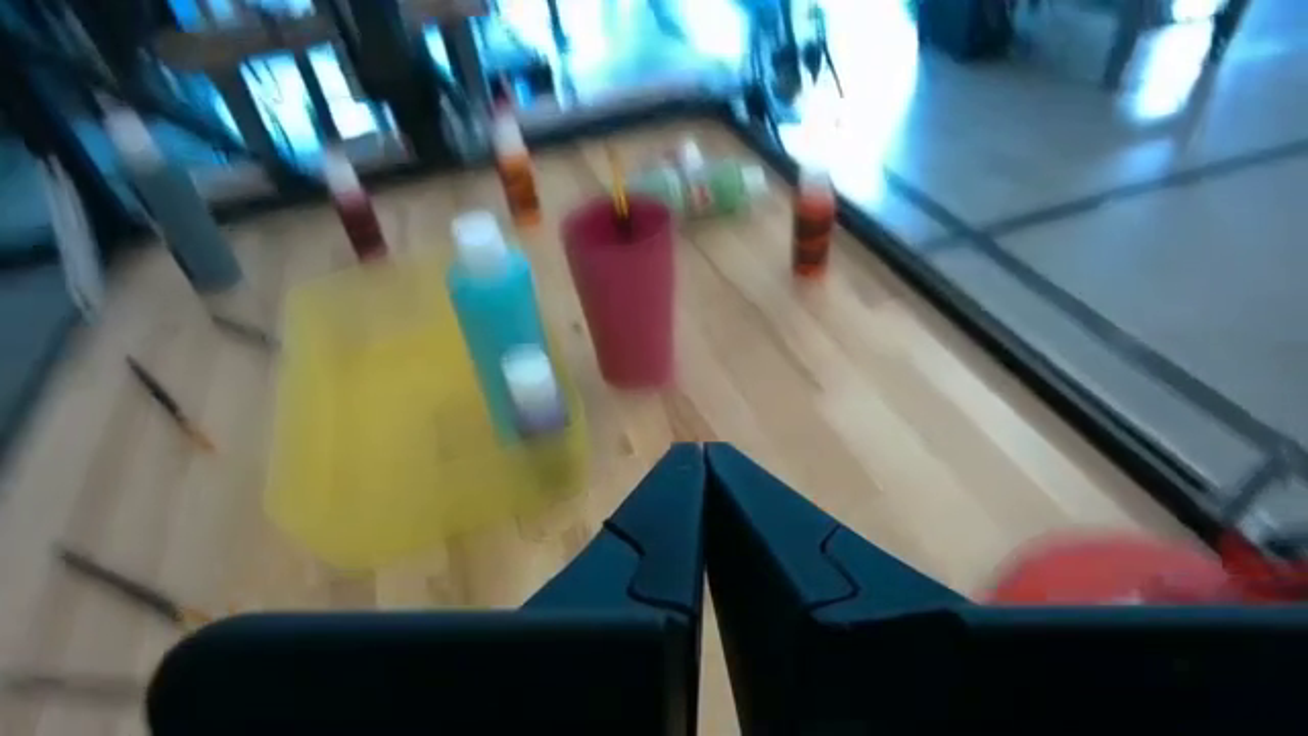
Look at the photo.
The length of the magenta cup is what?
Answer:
118 mm
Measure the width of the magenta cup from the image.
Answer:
64 mm
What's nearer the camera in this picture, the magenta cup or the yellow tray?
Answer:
the magenta cup
